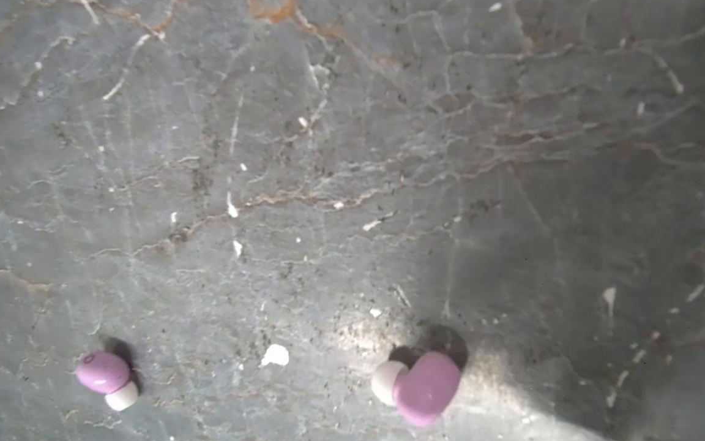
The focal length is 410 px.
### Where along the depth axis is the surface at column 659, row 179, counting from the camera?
approx. 3.5 in

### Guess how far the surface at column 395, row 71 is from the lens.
approx. 4.6 in

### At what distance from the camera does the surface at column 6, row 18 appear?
approx. 7.4 in

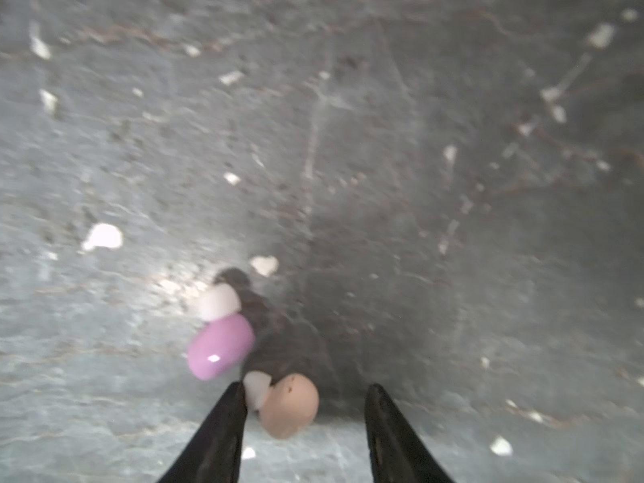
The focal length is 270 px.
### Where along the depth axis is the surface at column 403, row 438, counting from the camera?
approx. 2.7 in

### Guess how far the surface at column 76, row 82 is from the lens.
approx. 2.8 in

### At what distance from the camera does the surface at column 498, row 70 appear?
approx. 3.1 in

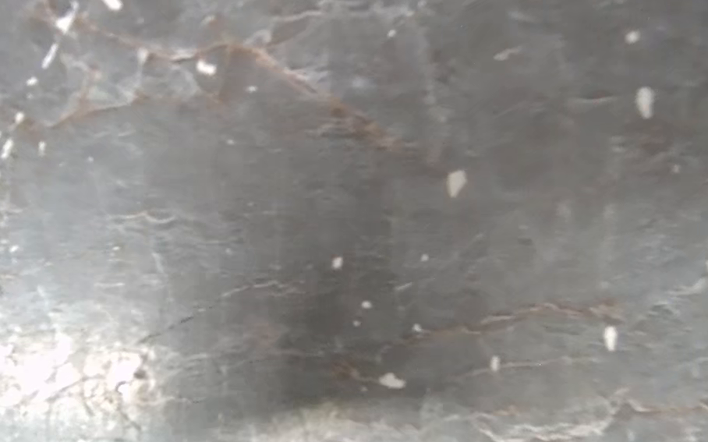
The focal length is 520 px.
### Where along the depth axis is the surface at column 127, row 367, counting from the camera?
approx. 4.6 in

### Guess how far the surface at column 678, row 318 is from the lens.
approx. 5.4 in

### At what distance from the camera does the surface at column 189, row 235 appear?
approx. 4.5 in

